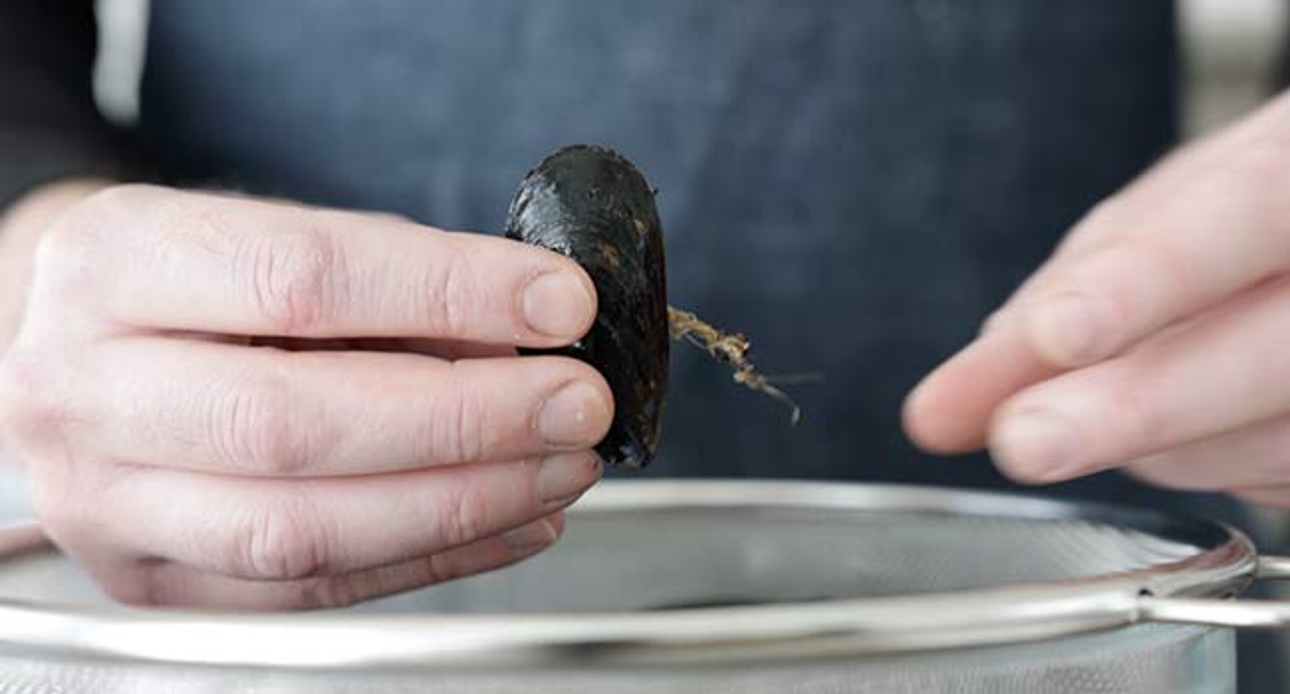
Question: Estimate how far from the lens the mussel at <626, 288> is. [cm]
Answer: Depth: 37.2 centimetres.

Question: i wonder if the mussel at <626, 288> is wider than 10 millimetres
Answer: yep

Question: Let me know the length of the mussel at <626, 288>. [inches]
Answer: close to 2.0 inches

